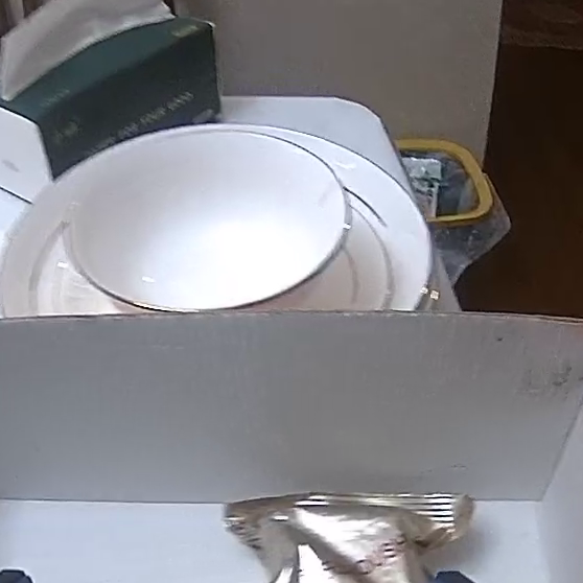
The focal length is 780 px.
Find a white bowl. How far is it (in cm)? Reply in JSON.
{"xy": [225, 218], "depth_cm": 34.0}
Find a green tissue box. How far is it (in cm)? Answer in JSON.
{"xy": [148, 77], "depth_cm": 44.8}
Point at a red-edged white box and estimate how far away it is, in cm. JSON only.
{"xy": [79, 455], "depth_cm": 30.2}
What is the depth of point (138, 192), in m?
0.337
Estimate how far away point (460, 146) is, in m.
1.255
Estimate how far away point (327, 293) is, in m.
0.328
